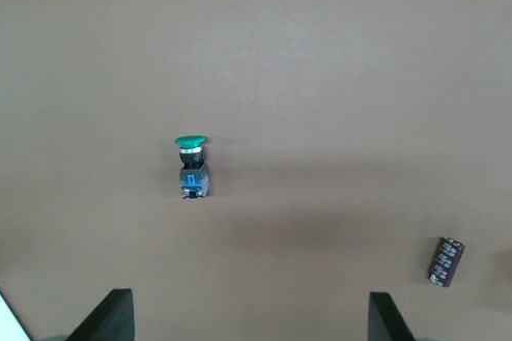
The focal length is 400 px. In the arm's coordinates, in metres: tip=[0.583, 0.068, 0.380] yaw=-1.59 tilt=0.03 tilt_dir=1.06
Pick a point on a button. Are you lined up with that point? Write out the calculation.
Button: at (193, 168)
Spot straight below the gripper: (277, 171)
Gap right in the picture ~ -0.107 m
Gap up in the picture ~ 0.009 m
Picture right, in the arm's axes = (cos(yaw), sin(yaw)) = (cos(-1.59), sin(-1.59)) = (-0.019, -1.000)
Picture up, in the arm's axes = (-sin(yaw), cos(yaw)) = (1.000, -0.019)
Move = gap right * picture right + gap up * picture up = -0.107 * (-0.019, -1.000) + 0.009 * (1.000, -0.019) = (0.011, 0.107) m
Goal = tip + move = (0.583, 0.068) + (0.011, 0.107) = (0.594, 0.175) m
Distance to move = sqrt(0.011**2 + 0.107**2) = 0.108 m
Lined up (within 0.02 m)? 0.108 >= 0.02, so no
